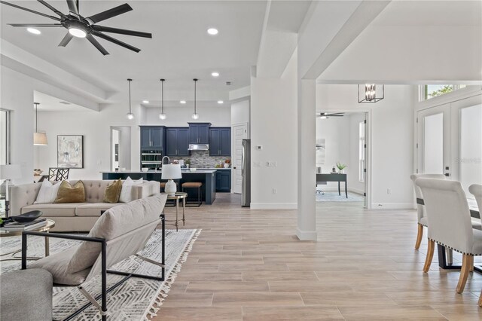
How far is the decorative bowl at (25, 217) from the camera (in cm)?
252.5
